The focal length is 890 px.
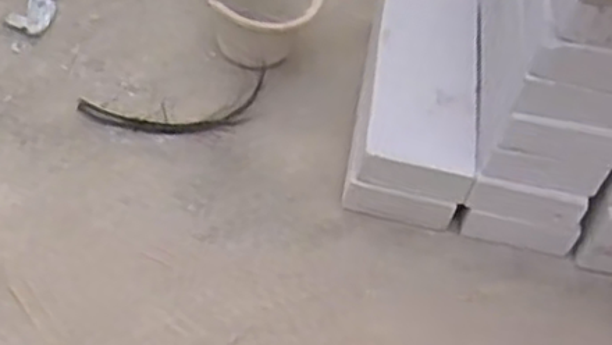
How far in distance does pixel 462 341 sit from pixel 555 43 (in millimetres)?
535

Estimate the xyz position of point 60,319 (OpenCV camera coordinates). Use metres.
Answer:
(-0.420, 0.253, 1.477)

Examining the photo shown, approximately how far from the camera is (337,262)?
1.700 meters

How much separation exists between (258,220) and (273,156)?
0.533 feet

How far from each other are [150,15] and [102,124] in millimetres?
361

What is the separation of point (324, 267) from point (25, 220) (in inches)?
22.53

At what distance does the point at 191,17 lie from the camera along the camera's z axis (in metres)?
2.056

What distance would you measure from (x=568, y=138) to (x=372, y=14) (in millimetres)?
696

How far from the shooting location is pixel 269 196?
69.34 inches

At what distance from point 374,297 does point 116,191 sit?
52.8cm

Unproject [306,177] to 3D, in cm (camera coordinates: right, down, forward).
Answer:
(-0.1, 1.0, 180.5)

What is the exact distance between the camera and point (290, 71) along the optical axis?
197.6 cm

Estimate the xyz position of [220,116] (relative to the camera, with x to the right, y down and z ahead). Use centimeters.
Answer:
(-18.1, -11.9, 186.4)

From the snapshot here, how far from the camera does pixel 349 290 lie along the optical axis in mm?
1662

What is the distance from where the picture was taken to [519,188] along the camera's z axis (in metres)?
1.714

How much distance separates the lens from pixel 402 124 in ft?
5.849

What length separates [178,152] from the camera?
5.880ft

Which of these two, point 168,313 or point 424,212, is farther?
point 424,212

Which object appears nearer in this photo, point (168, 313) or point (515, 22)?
point (168, 313)

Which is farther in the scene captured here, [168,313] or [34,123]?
[34,123]

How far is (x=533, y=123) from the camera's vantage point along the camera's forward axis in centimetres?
160.7
